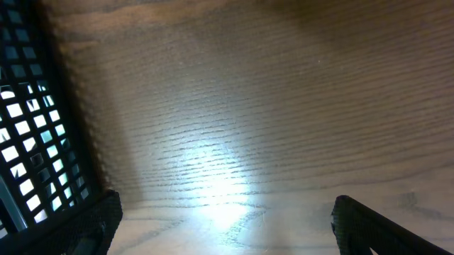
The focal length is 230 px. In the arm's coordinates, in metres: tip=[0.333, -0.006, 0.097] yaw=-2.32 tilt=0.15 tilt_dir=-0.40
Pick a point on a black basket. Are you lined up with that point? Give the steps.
Black basket: at (51, 190)
Spot straight below the gripper: (232, 130)
Offset right in the image ≈ -0.131 m
Offset up in the image ≈ -0.033 m
Image right, in the arm's axes = (cos(yaw), sin(yaw)) = (cos(-2.32), sin(-2.32)) = (-0.681, -0.732)
Image up, in the arm's axes = (-sin(yaw), cos(yaw)) = (0.732, -0.681)
Move = offset right · image right + offset up · image up = -0.131 · (-0.681, -0.732) + (-0.033) · (0.732, -0.681) = (0.065, 0.118) m
New position = tip + move = (0.333, -0.006) + (0.065, 0.118) = (0.398, 0.112) m
Distance to move = √(0.065² + 0.118²) = 0.135 m
Lined up (within 0.02 m)? 0.135 ≥ 0.02, so no
